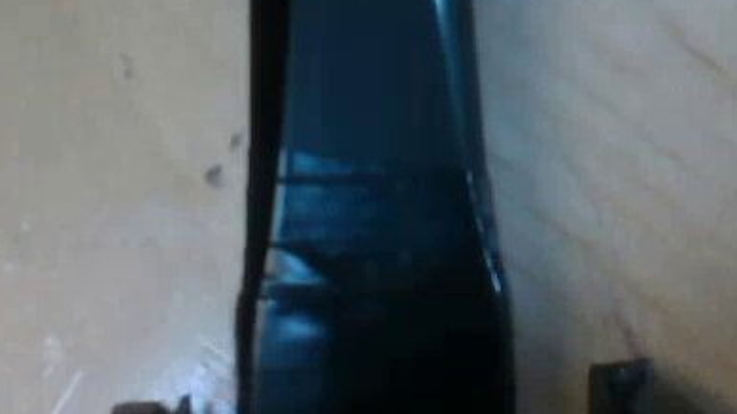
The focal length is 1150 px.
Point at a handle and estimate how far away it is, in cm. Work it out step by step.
Pixel: (361, 112)
Edges: (250, 109), (477, 109)
Apparent size = 477 - 250 = 227 px
Real size ~ 2.0 cm
Depth = focal length * real size / apparent size = 1150 * 2.0 / 227 = 10.1 cm
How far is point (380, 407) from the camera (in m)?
0.099
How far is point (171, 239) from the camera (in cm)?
12.9
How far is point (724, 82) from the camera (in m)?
0.135
